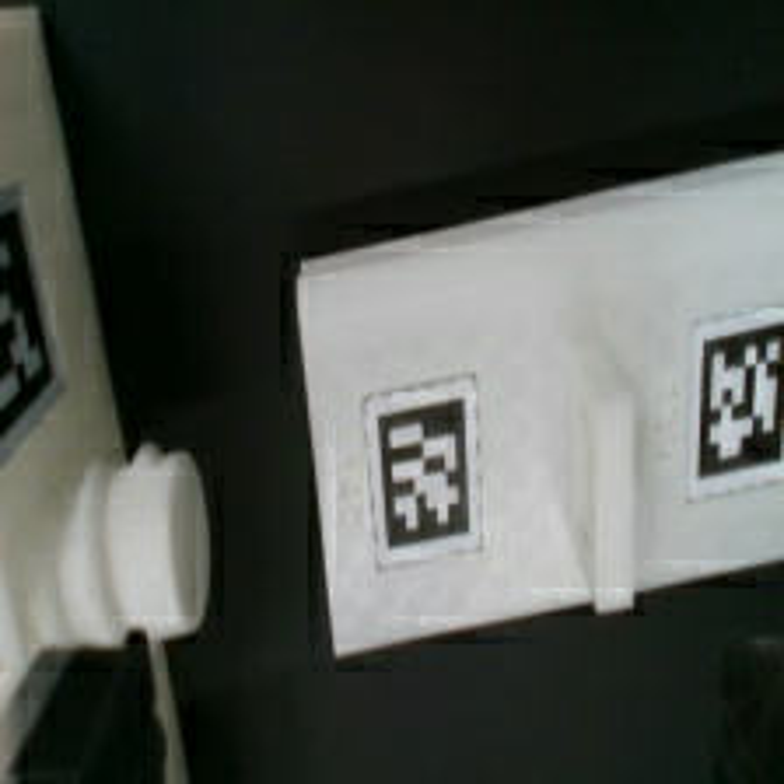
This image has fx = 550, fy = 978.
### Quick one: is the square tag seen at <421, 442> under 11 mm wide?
No

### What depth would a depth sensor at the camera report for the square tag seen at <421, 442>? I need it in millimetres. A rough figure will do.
~129 mm

